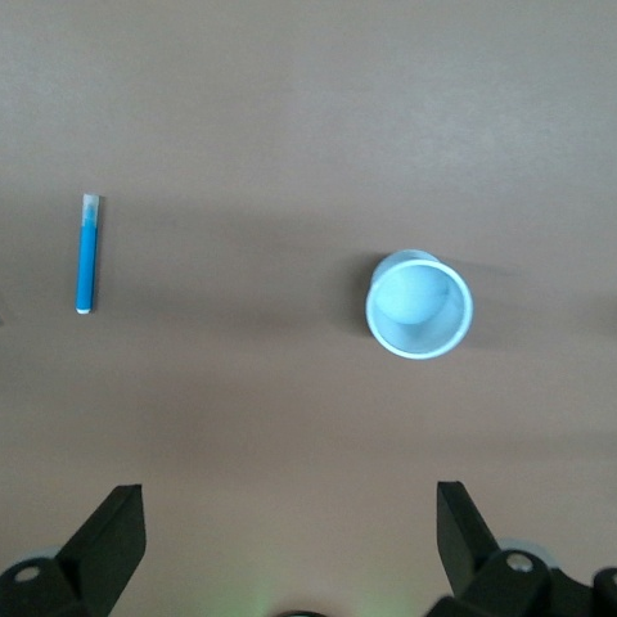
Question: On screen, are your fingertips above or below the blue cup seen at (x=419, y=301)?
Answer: below

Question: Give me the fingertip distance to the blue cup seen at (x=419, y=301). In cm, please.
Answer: approximately 37.8 cm

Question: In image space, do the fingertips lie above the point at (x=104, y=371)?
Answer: no

